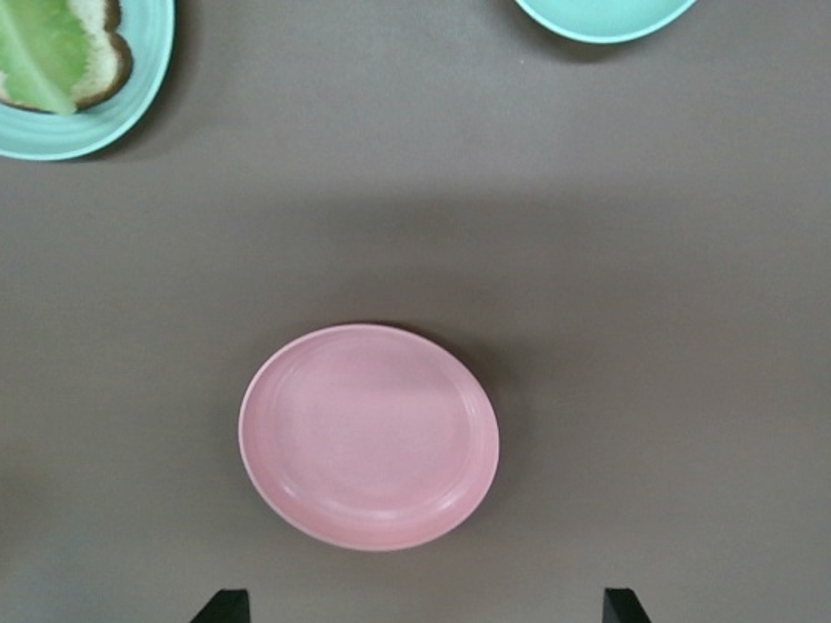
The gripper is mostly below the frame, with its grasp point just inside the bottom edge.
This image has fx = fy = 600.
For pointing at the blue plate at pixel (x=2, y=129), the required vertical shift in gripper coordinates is up.
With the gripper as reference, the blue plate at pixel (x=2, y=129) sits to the left.
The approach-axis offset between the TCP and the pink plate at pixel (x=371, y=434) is 314 mm.
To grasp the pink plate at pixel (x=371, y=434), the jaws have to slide left.
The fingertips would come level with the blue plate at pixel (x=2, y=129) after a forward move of 228 mm.
